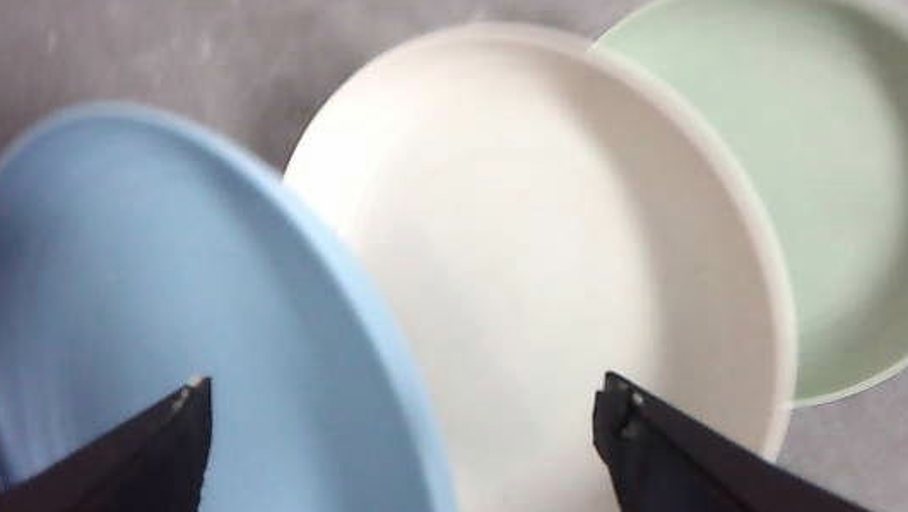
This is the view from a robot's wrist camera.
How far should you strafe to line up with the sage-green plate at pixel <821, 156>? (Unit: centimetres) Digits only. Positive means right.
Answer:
+19.3
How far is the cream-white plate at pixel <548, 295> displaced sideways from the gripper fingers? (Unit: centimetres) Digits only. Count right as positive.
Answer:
+5.2
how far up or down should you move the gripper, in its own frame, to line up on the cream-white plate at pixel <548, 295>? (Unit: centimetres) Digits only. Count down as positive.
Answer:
+4.5
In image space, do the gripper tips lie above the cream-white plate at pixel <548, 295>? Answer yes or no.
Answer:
no
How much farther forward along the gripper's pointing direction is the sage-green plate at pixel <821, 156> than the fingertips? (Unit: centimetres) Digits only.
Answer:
23.8
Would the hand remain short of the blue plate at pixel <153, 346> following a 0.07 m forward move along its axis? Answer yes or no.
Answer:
yes
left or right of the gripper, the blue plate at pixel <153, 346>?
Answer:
left
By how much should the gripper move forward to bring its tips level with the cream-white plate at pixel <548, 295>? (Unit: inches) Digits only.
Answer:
5.7
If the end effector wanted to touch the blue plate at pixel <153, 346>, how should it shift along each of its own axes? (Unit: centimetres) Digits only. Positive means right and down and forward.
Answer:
[-7.4, +3.6, +8.7]
